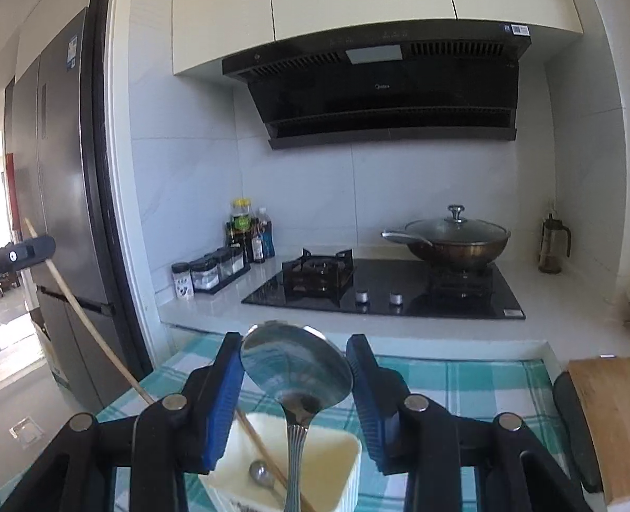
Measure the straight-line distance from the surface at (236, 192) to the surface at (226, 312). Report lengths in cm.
roughly 61.4 centimeters
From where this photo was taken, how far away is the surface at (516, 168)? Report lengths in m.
roughly 0.949 meters
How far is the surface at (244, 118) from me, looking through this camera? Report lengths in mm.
roughly 1230 millimeters
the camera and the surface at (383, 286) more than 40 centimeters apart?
yes
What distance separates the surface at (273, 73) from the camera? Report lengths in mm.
roughly 884 millimeters
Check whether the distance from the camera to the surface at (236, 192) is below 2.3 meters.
yes
